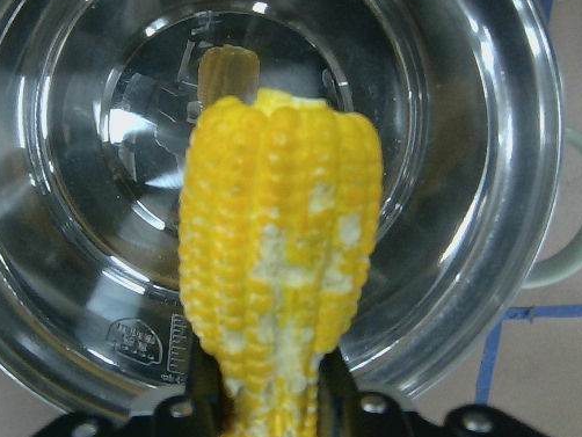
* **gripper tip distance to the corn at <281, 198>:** 62mm.
